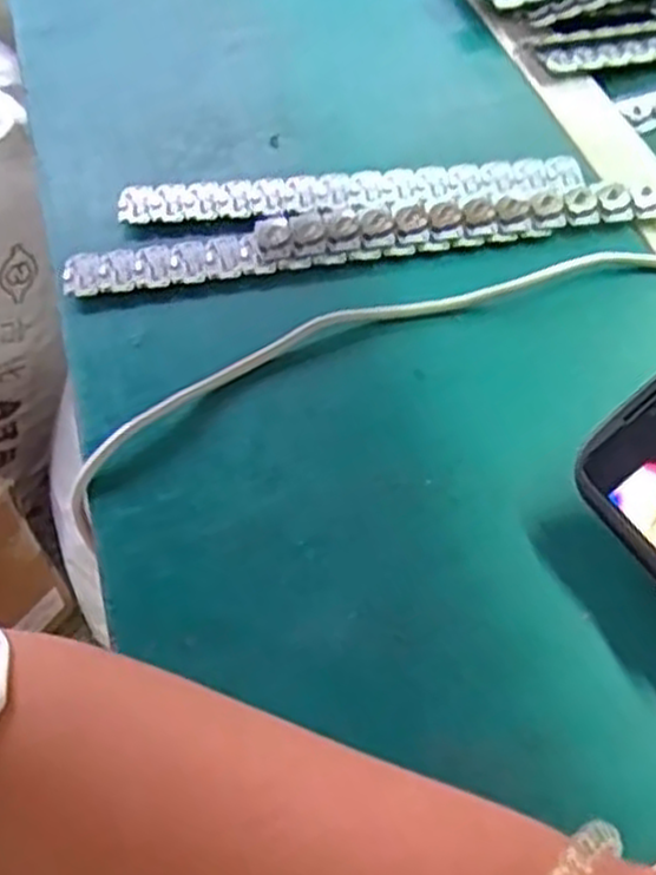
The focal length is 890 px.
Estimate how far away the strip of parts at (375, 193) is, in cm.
49.0
